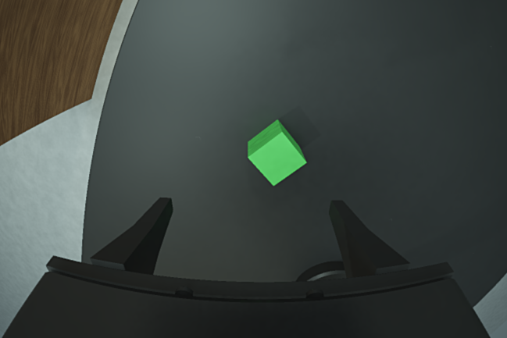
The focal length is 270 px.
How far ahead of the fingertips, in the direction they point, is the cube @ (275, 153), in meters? The cube @ (275, 153) is 0.099 meters ahead.
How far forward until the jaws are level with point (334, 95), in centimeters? Around 13.4 centimeters to go.
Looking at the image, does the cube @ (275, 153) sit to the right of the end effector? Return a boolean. true
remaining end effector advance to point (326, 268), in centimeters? Estimated 12.6 centimeters.
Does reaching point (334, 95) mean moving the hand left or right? For point (334, 95), it's right.
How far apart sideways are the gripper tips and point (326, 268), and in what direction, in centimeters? Estimate: 9.3 centimeters to the right.
